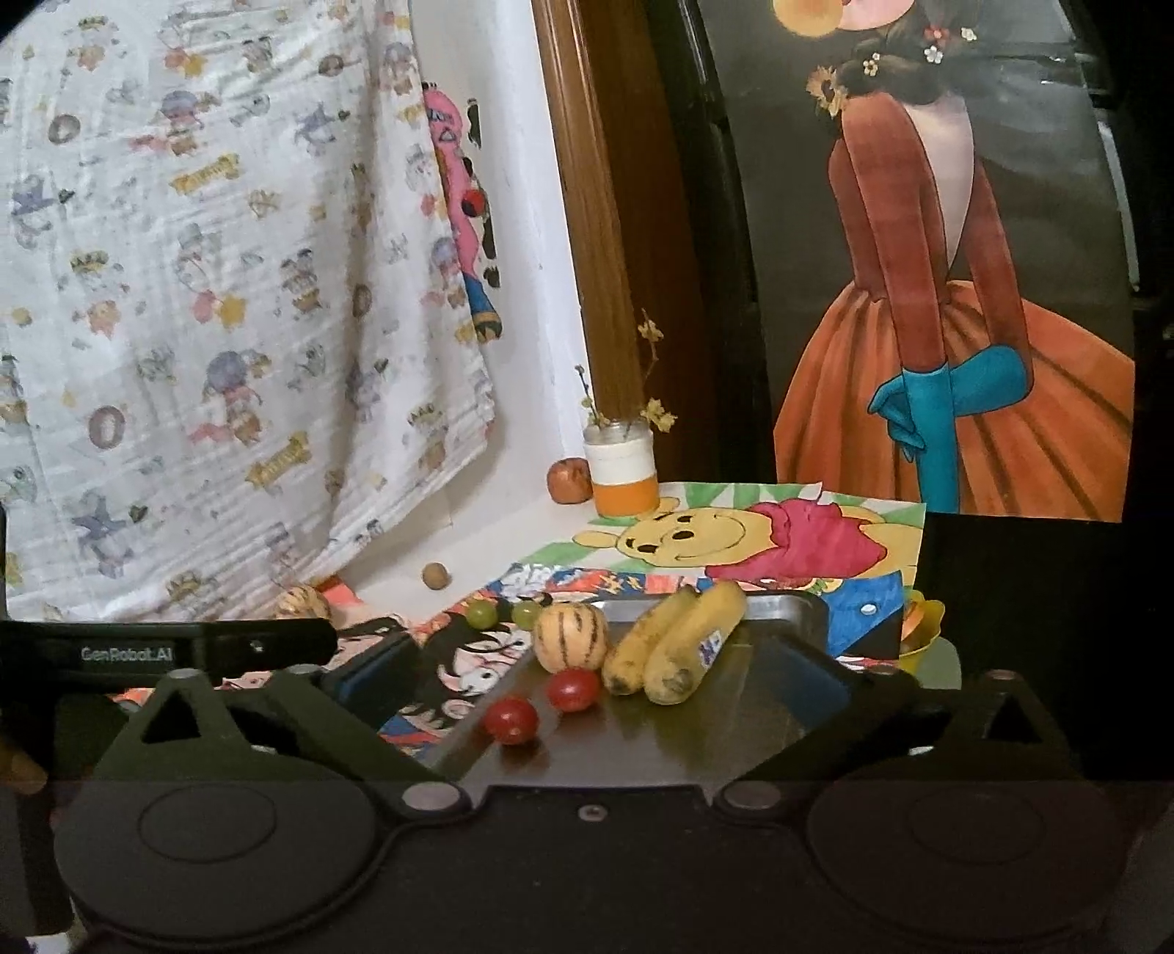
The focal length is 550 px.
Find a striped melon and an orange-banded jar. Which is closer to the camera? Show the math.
Striped melon: at (569, 630), depth ≈ 33.5 cm
Orange-banded jar: at (621, 461), depth ≈ 62.1 cm
Depths: 33.5 < 62.1
Answer: striped melon
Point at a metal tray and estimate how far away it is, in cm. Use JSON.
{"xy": [756, 704], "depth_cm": 28.7}
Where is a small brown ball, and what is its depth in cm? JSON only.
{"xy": [438, 577], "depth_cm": 52.4}
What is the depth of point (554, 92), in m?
0.596
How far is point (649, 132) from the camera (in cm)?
68.4
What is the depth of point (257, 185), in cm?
37.5
